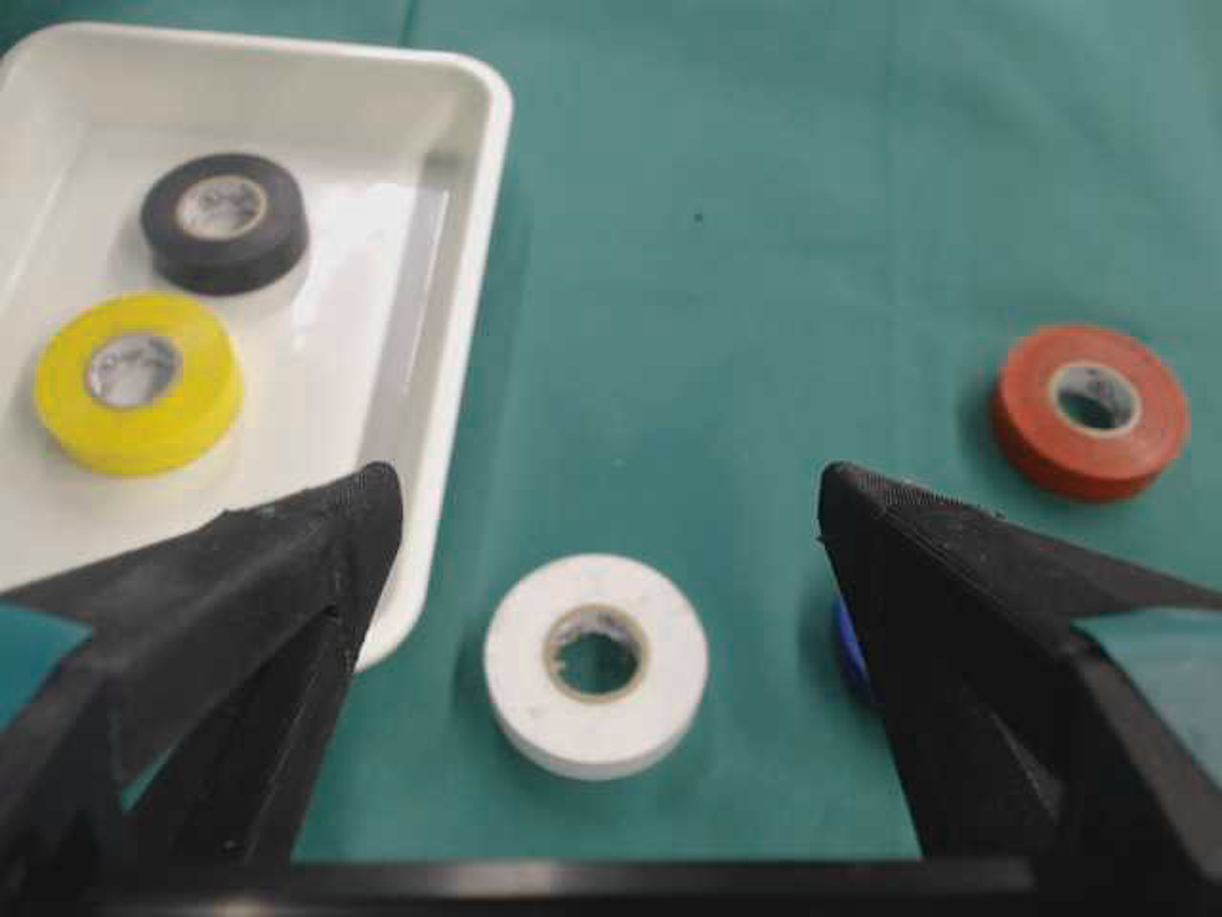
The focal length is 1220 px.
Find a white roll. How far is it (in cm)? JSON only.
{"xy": [587, 736], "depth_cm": 39.9}
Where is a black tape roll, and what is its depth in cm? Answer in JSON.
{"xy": [222, 220], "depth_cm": 50.8}
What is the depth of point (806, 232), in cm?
54.4
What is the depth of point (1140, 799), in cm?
8.7
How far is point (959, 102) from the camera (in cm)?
59.2
